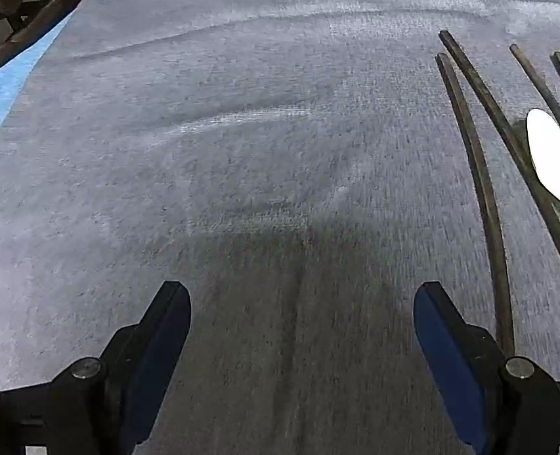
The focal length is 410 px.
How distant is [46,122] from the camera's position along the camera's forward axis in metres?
0.252

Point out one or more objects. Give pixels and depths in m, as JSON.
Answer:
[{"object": "grey cloth", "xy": [234, 127], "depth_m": 0.216}]

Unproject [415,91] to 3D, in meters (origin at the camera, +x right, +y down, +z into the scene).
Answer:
(0.076, -0.076, 0.209)

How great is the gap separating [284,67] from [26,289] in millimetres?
200

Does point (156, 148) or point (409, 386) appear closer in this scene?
point (409, 386)

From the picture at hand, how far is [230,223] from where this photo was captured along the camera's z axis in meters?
0.186

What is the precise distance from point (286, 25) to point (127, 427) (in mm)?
267

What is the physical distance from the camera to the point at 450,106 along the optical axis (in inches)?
7.86

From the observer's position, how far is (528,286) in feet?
0.478

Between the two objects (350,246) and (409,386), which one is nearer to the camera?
(409,386)

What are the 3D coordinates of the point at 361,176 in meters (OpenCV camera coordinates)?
(0.039, -0.024, 0.187)

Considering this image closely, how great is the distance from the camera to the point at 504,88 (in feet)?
0.655

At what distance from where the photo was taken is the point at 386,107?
20.6cm

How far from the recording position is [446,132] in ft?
0.627

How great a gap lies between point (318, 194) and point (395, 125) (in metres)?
0.058

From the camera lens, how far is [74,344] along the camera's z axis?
0.167 m

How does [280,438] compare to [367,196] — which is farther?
[367,196]

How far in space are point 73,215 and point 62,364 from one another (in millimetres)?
84
